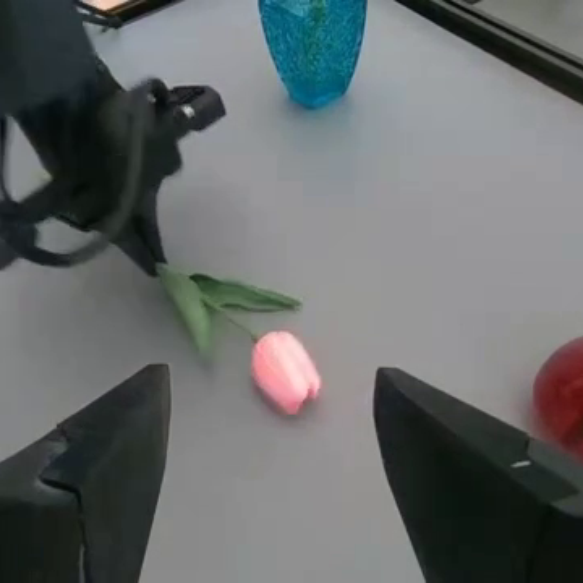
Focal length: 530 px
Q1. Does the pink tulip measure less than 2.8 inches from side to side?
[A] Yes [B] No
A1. A

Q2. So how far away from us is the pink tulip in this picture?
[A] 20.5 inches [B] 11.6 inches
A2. B

